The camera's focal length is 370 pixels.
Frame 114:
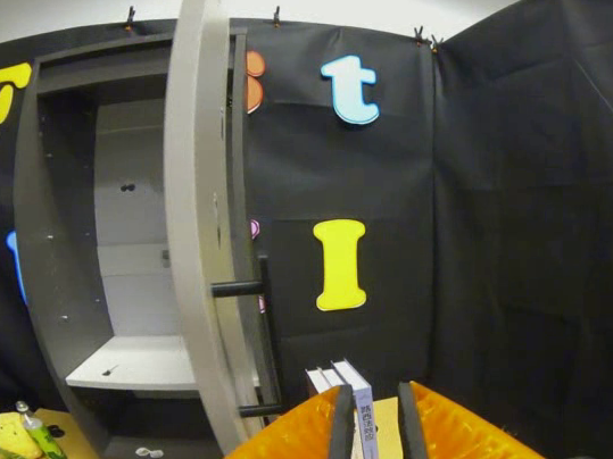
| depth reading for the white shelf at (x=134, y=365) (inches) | 23.0 |
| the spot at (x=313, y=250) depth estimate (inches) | 42.6 |
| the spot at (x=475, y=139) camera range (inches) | 40.8 |
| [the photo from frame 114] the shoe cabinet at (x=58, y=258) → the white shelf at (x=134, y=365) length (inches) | 10.0 |
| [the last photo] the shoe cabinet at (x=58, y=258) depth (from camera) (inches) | 22.1 |
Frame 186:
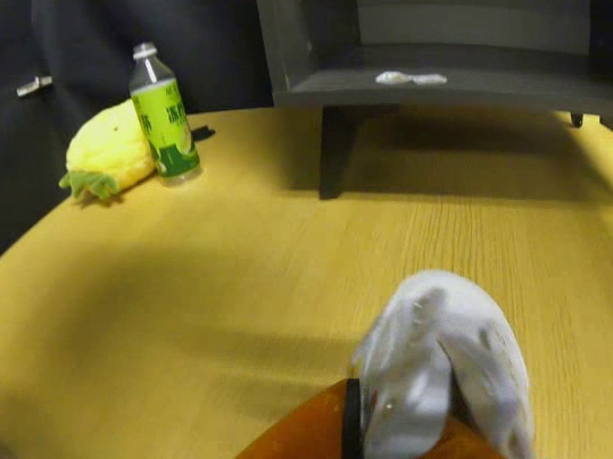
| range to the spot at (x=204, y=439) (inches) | 7.1 |
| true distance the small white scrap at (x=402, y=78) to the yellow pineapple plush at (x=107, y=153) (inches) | 15.3 |
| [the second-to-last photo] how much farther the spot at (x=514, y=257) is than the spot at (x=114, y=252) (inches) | 5.6 |
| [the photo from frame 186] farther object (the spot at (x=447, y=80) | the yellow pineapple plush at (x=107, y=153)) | yellow pineapple plush at (x=107, y=153) |
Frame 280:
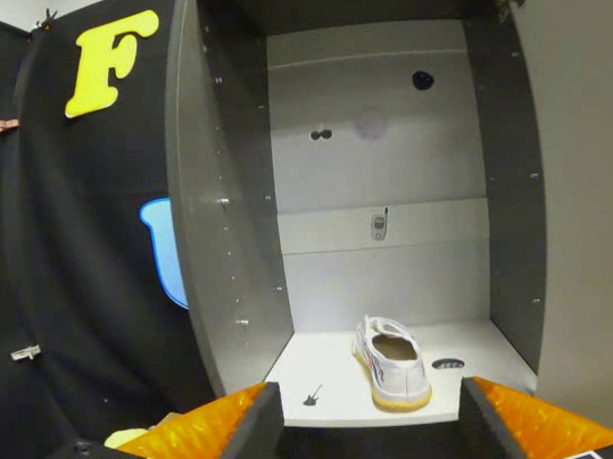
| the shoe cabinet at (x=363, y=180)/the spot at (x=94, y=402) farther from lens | spot at (x=94, y=402) |
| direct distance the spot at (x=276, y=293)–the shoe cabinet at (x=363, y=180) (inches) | 9.7 |
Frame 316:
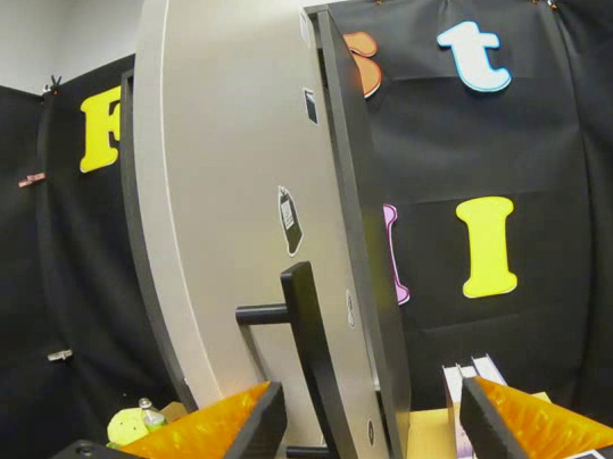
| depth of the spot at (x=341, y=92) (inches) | 18.3 |
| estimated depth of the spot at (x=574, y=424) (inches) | 3.2 |
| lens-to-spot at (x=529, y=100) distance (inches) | 33.3 |
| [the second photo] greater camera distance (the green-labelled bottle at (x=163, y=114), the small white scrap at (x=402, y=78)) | green-labelled bottle |
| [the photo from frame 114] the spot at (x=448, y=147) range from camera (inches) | 44.5 |
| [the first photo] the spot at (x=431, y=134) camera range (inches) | 45.6 |
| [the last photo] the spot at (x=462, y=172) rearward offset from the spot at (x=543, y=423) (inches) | 32.3 |
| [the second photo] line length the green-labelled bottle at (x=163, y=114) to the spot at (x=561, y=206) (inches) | 18.2 |
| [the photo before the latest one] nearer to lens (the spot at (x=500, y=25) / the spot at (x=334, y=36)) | spot at (x=500, y=25) |
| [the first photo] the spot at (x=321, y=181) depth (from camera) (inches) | 42.5 |
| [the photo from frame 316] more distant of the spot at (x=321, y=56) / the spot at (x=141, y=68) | spot at (x=321, y=56) |
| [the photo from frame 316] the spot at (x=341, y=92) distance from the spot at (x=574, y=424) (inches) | 18.9 |
